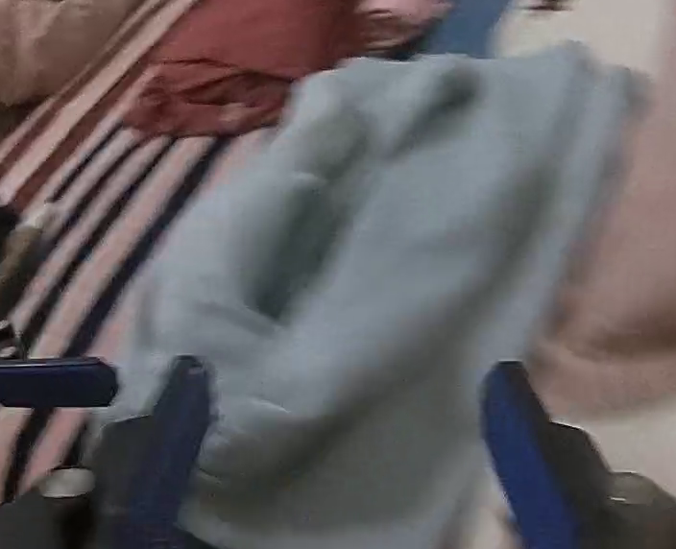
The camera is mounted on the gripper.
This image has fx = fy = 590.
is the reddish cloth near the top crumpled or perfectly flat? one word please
crumpled

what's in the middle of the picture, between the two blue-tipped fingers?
it's a pale blue-grey piece of fabric, maybe a garment.

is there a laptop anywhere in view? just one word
no

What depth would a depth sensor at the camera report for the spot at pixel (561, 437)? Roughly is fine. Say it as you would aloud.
nine centimetres

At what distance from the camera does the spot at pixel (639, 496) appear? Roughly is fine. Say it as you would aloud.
seven centimetres

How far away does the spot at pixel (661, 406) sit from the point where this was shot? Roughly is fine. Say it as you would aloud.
seventeen centimetres

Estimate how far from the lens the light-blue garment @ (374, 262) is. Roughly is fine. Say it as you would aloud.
twenty-four centimetres

